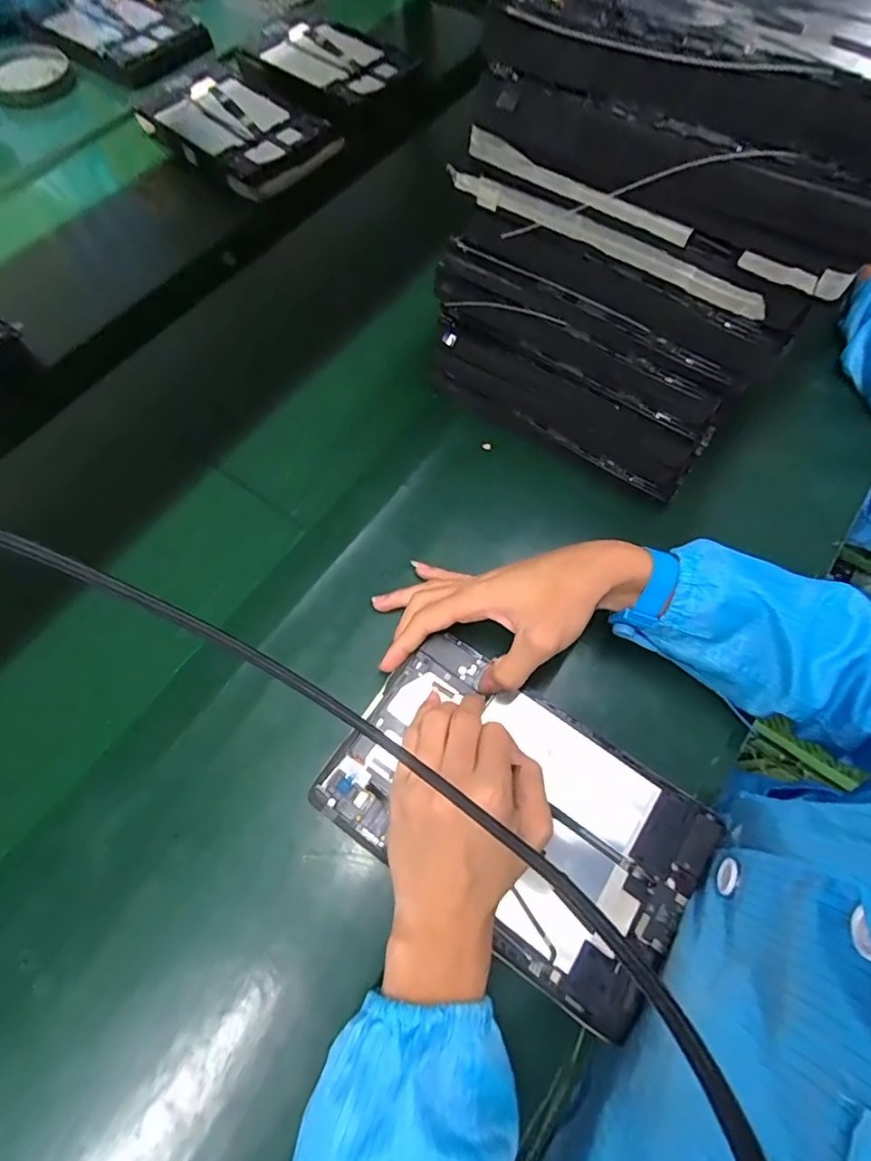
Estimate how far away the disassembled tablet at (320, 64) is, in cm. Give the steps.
Edge pixels: (245, 52), (416, 68)
True size ≈ 24.2 cm
Apparent size = √((416 − 245)² + (68 − 52)²) = 172 px
Focal length ≈ 520 px
Depth = focal length × true size ÷ apparent size = 520 × 24.2 ÷ 172 = 73.2 cm
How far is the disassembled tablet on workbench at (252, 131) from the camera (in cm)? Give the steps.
Edge pixels: (166, 82), (309, 175)
True size ≈ 22.5 cm
Apparent size = √((309 − 166)² + (175 − 82)²) = 171 px
Depth = focal length × true size ÷ apparent size = 520 × 22.5 ÷ 171 = 68.4 cm
